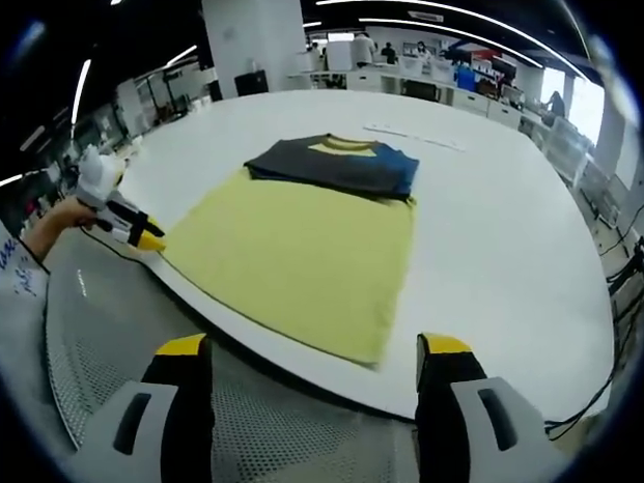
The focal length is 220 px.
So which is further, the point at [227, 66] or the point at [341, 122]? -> The point at [227, 66] sits farther back.
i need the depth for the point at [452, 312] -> Roughly 198 millimetres from the viewpoint.
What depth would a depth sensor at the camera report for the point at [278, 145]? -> Maybe 487 millimetres.
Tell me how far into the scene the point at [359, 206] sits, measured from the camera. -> Around 317 millimetres.
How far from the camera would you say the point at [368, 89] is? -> It's 1921 millimetres away.
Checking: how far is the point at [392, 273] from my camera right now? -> Somewhere near 238 millimetres.
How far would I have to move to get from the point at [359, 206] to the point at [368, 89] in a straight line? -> Just about 2301 millimetres.
